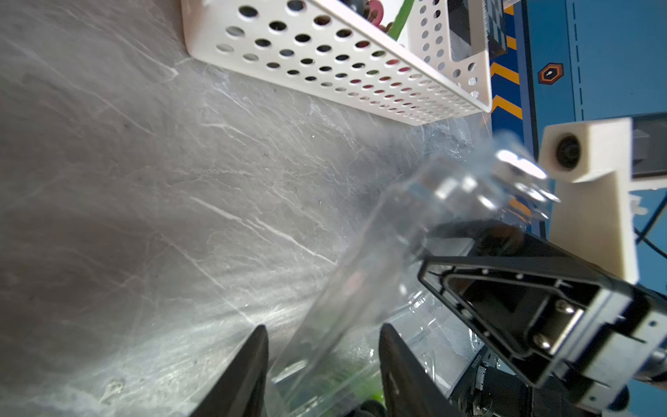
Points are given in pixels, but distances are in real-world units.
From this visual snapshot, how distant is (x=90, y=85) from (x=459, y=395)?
0.520 metres

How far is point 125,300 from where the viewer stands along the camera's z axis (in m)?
0.112

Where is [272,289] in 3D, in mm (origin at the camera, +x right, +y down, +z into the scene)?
(-38, 55, 163)

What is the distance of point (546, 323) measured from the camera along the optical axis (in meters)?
0.122

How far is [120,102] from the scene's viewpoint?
115 mm

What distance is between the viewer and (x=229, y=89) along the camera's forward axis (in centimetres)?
15.0

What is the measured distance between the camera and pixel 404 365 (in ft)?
0.237

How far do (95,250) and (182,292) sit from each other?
1.68 inches

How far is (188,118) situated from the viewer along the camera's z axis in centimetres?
13.4

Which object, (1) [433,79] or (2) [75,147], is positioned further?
(1) [433,79]

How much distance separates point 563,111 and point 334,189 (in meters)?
0.647

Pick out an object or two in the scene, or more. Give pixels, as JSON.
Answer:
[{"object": "blurred lid", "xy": [396, 234]}]

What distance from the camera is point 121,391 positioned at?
0.359 ft

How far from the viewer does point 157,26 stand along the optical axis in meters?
0.126

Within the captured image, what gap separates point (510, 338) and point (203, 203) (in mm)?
188

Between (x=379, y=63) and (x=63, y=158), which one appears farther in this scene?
(x=379, y=63)

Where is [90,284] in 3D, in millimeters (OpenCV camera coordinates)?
(-106, 33, 105)

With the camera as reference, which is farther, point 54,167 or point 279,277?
point 279,277
